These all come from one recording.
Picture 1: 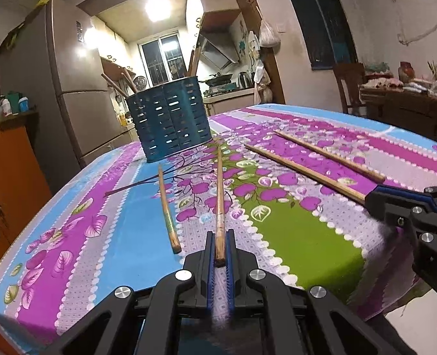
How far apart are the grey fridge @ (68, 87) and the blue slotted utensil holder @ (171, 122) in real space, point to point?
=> 0.858 m
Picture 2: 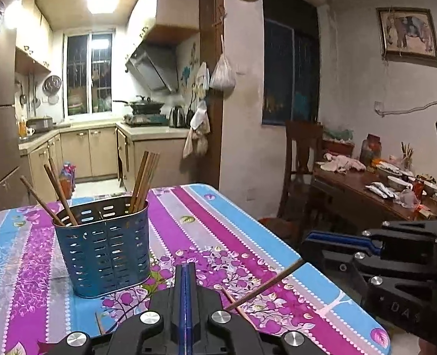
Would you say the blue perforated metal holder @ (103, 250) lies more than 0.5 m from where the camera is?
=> No
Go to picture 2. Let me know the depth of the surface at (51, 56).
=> 2.473 m
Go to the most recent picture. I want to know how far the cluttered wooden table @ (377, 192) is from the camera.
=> 0.893 m
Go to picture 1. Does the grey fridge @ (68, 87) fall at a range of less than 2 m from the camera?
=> Yes
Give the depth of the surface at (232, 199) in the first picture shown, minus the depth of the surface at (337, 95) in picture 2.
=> -1.897 m
